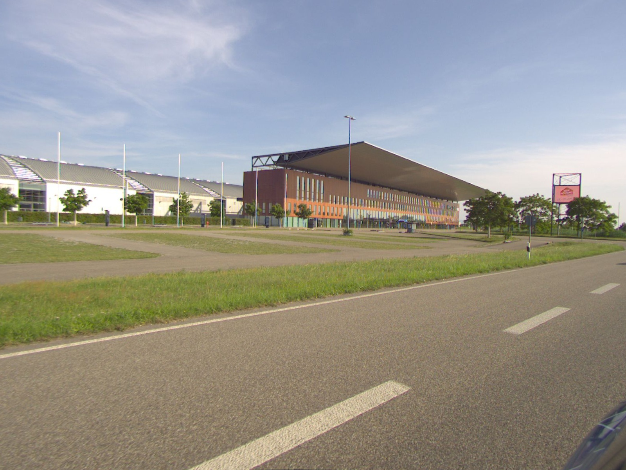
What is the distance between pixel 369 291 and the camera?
9627mm

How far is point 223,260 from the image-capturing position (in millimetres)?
22538

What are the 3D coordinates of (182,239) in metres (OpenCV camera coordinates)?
(-12.78, 0.46, 37.50)

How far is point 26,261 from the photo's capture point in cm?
1818

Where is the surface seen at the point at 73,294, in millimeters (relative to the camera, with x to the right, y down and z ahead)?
(-5274, 1259, 8357)

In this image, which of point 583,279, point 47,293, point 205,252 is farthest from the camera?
point 205,252

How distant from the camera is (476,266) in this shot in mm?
15033

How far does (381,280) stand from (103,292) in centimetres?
688

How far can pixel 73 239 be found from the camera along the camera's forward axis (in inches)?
1264

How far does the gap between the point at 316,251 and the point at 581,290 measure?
22.3 m

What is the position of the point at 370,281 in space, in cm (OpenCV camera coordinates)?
(155, 122, 1059)

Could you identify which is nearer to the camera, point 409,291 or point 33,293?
point 33,293

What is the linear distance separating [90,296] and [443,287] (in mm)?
8457

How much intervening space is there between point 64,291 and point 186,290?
9.06 feet

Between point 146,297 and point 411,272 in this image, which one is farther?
point 411,272

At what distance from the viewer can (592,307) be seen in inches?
314

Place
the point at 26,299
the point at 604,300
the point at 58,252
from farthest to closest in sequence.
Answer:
the point at 58,252 → the point at 604,300 → the point at 26,299

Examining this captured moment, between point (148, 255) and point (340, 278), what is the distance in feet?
53.6

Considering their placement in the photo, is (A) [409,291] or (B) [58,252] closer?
(A) [409,291]

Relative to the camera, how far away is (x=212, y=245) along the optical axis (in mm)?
32344

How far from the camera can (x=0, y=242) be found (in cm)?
2629

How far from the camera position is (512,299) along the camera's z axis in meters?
8.70

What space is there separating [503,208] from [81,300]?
76418mm
